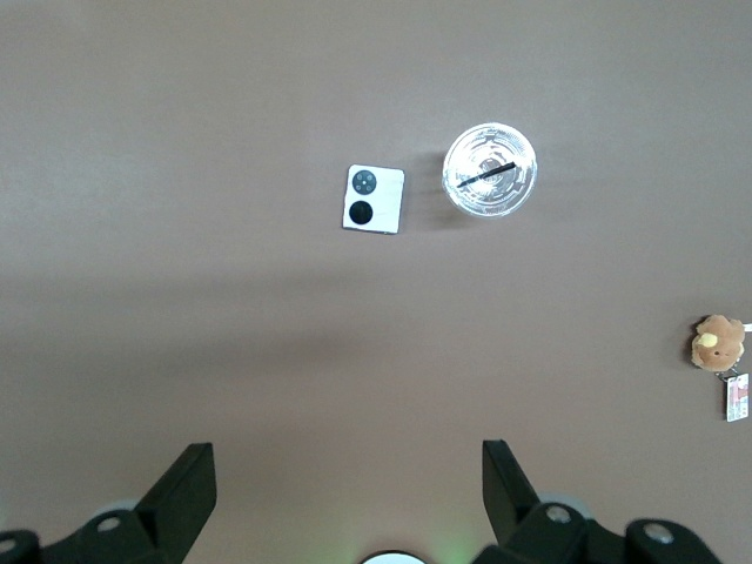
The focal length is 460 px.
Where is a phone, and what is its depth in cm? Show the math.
Position in the image: (374, 199)
Endpoints: (369, 230), (377, 167)
Apparent size = √((377 - 369)² + (230 - 167)²) = 64 px
Actual size ≈ 8.4 cm
Distance = focal length × actual size / apparent size = 460 × 8.4 / 64 = 60.4 cm
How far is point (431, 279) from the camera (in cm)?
63.7
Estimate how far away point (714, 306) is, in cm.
63.6
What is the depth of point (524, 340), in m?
0.650
